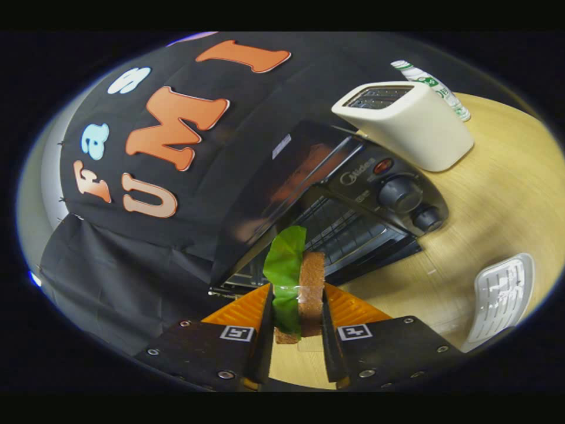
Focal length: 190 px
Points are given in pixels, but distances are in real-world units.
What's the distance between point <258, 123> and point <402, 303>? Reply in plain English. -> I'd say 60.5 centimeters.
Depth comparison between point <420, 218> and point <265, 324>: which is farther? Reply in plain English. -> point <420, 218>
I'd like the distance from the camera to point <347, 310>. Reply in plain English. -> About 8.8 centimeters from the camera.
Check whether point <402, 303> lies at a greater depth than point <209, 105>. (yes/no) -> No
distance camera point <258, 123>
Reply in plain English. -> Maybe 52.9 centimeters.
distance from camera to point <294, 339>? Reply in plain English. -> Looks like 10.3 centimeters.
